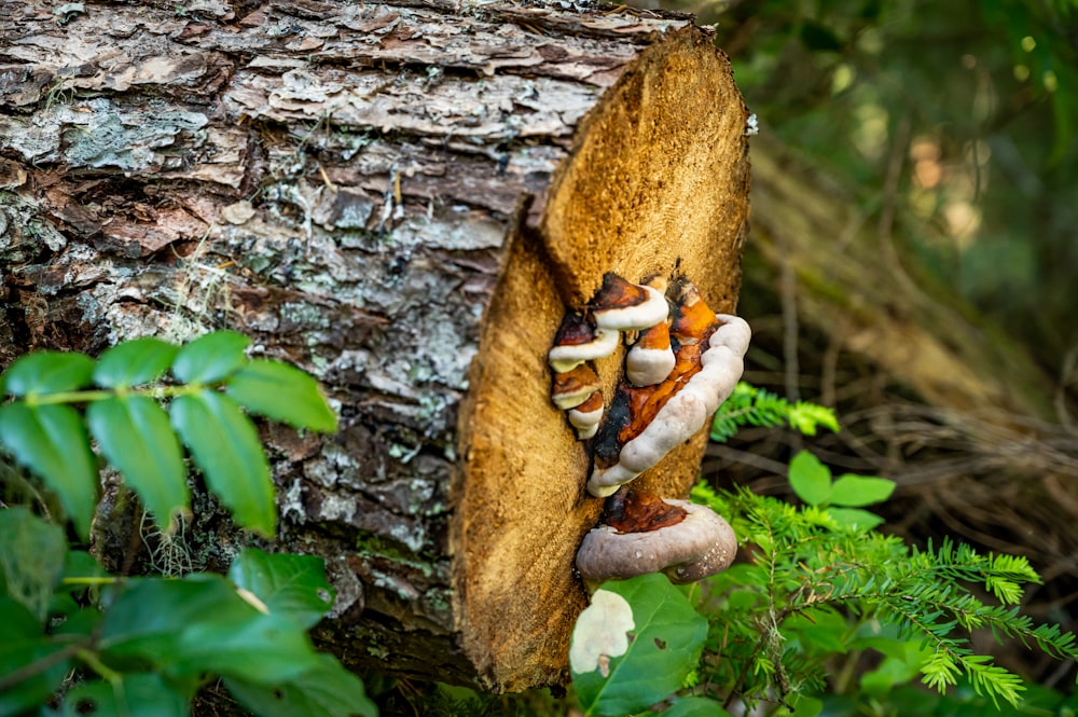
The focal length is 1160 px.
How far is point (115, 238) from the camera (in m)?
0.668
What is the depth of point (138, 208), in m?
0.671
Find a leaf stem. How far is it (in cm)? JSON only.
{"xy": [115, 393], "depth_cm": 52.4}
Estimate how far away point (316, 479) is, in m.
0.615
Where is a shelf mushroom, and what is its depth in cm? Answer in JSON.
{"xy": [674, 396], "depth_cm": 68.6}
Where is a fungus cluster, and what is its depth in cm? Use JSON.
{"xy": [647, 419], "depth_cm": 70.7}
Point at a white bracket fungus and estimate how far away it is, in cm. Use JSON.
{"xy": [660, 547], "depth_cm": 68.2}
